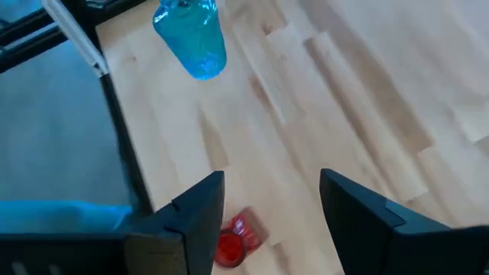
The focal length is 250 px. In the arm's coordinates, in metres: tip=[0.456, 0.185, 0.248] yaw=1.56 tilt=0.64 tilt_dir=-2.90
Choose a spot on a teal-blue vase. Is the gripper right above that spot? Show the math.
Teal-blue vase: at (186, 19)
Spot straight below the gripper: (289, 196)
Gap right in the picture ≈ -0.091 m
Gap up in the picture ≈ 0.165 m
Picture right, in the arm's axes = (cos(yaw), sin(yaw)) = (cos(1.56), sin(1.56)) = (0.011, 1.000)
Picture up, in the arm's axes = (-sin(yaw), cos(yaw)) = (-1.000, 0.011)
Move = gap right · picture right + gap up · picture up = -0.091 · (0.011, 1.000) + 0.165 · (-1.000, 0.011) = (-0.166, -0.089) m
Goal = tip + move = (0.456, 0.185) + (-0.166, -0.089) = (0.290, 0.096) m
Distance to move = √((-0.166)² + (-0.089)²) = 0.188 m
Lined up (within 0.02 m)? 0.188 ≥ 0.02, so no
